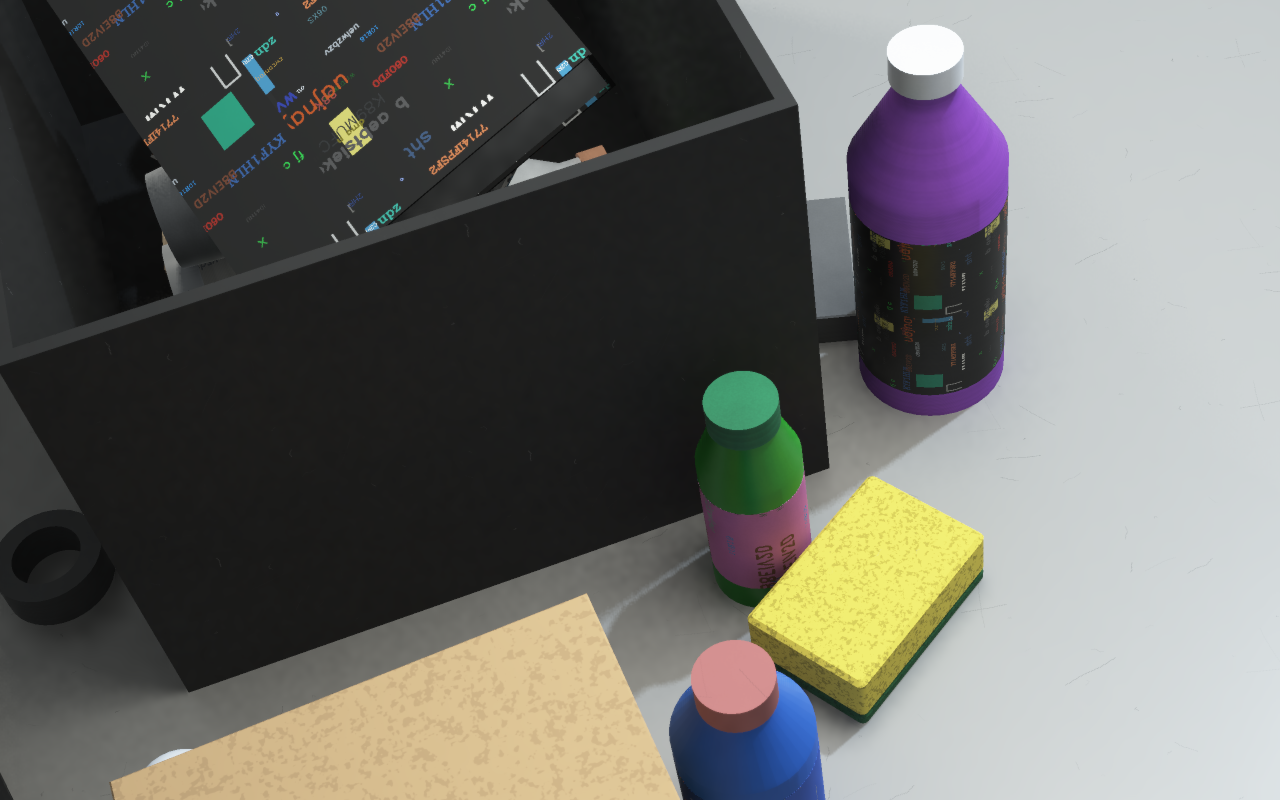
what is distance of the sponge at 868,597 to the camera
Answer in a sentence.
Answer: It's about 0.795 m away.
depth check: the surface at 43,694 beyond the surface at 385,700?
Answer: Yes.
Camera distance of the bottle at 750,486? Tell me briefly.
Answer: 0.771 m from the camera.
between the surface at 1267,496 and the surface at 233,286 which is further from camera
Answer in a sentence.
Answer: The surface at 1267,496 is further.
